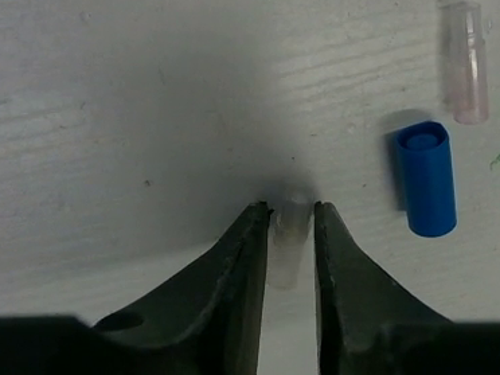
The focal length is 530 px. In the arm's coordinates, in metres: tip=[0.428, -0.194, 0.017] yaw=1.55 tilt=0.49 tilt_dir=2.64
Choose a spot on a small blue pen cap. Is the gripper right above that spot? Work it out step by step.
Small blue pen cap: pixel (421, 143)
Where the gripper would land: (295, 202)
Error right in the image ≈ 0.035 m
Error up in the image ≈ 0.020 m
Image right, in the arm's axes = (cos(yaw), sin(yaw)) = (cos(1.55), sin(1.55)) = (0.021, 1.000)
Image up, in the arm's axes = (-sin(yaw), cos(yaw)) = (-1.000, 0.021)
Move = error right · image right + error up · image up = 0.035 · (0.021, 1.000) + 0.020 · (-1.000, 0.021) = (-0.019, 0.035) m
Goal = tip + move = (0.428, -0.194) + (-0.019, 0.035) = (0.409, -0.159) m
Length of the move = √((-0.019)² + 0.035²) = 0.040 m
Lined up (within 0.02 m)? 0.040 ≥ 0.02, so no
